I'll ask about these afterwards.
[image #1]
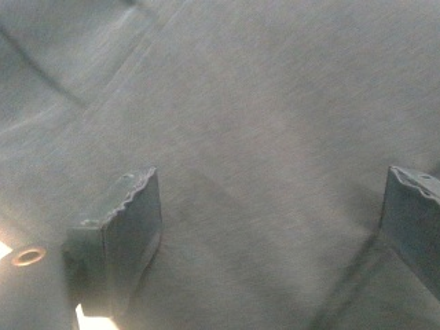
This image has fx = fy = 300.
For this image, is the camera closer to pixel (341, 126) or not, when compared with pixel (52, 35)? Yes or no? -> Yes
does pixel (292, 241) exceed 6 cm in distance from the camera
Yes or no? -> Yes
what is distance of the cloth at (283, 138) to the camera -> The cloth at (283, 138) is at a depth of 14.5 cm.
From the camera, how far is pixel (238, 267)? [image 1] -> Pixel (238, 267) is at a depth of 13.0 cm.
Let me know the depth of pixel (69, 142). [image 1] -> The image puts pixel (69, 142) at a depth of 17.0 cm.
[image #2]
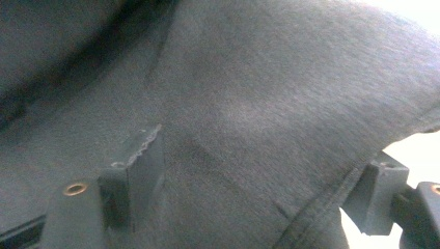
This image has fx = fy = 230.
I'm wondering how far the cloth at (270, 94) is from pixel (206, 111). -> Taking depth into account, pixel (206, 111) and the cloth at (270, 94) are 3.6 cm apart.
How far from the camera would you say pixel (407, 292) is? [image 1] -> The camera sees pixel (407, 292) at a depth of 11.3 cm.
